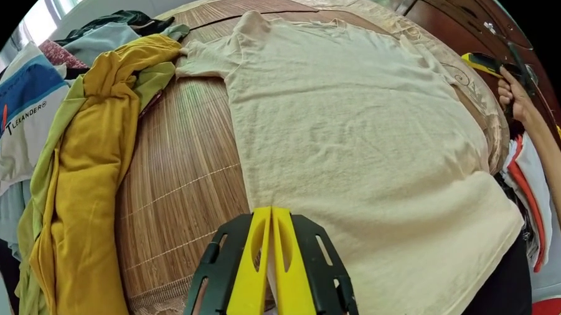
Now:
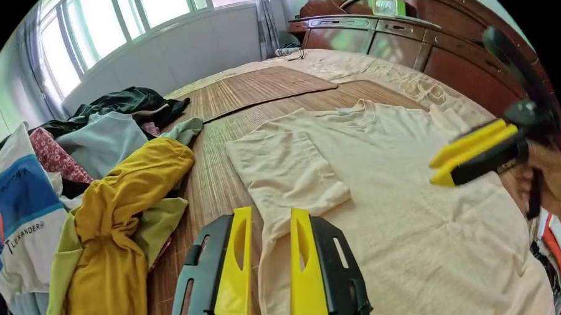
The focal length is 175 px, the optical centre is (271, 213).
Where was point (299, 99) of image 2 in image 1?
[279, 14]
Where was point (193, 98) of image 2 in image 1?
[177, 18]
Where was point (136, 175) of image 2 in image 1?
[138, 47]
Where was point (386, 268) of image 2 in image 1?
[332, 95]
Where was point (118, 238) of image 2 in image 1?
[118, 89]
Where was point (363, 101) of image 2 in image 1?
[336, 20]
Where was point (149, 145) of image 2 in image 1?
[146, 36]
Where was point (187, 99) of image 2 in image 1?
[172, 18]
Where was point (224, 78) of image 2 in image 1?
[209, 2]
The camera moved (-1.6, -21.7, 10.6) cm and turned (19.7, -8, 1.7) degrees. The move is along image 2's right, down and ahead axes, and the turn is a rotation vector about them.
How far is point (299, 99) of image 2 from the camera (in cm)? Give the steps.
Same point in image 1: (279, 14)
Lens distortion: too large to triangulate
Depth ≈ 63.5 cm
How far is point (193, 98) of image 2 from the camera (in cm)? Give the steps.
Same point in image 1: (177, 18)
Lens distortion: too large to triangulate
Depth ≈ 96.6 cm
